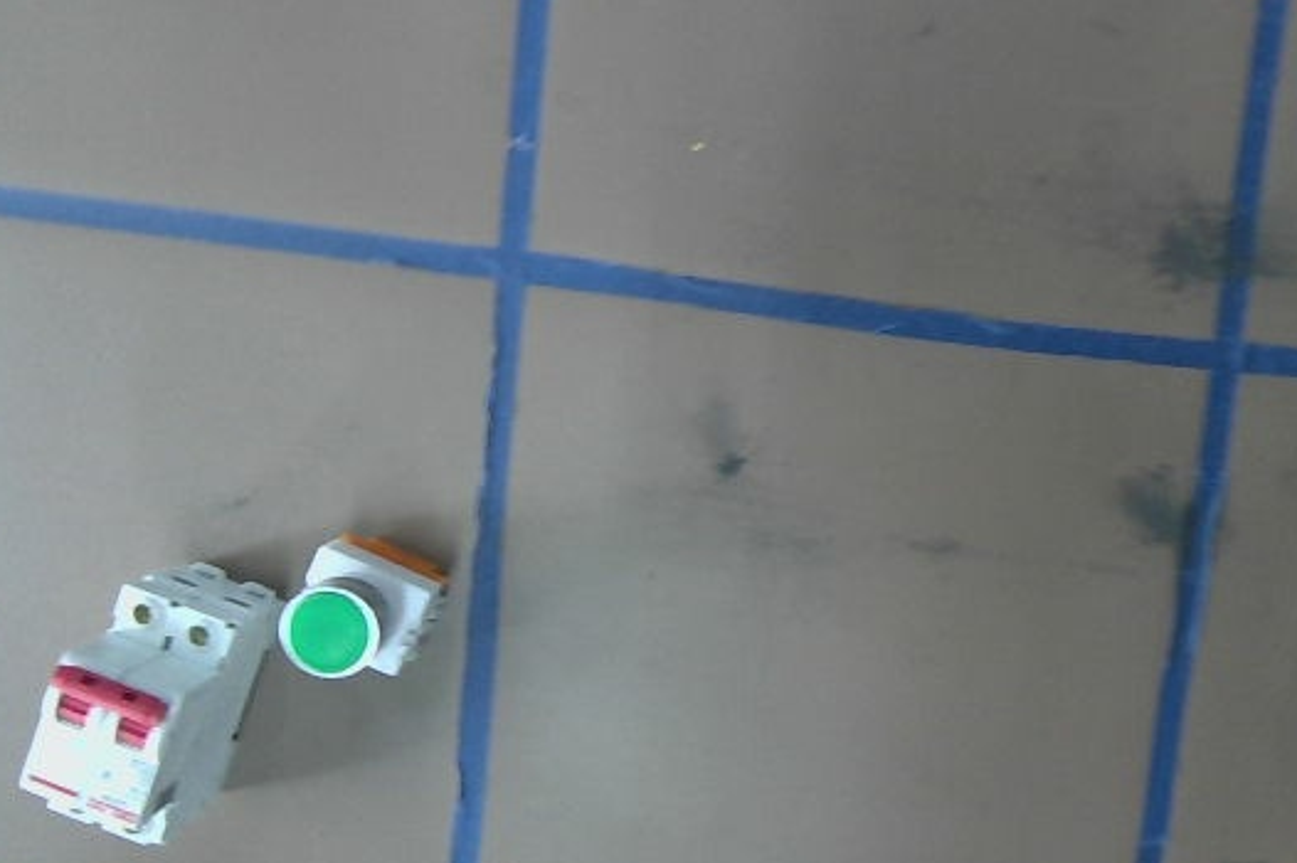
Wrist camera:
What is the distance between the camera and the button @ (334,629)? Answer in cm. 36.5
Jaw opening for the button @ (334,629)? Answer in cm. 3.0
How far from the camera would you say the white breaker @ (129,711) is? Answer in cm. 34.4
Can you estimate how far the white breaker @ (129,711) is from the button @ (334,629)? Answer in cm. 6.2
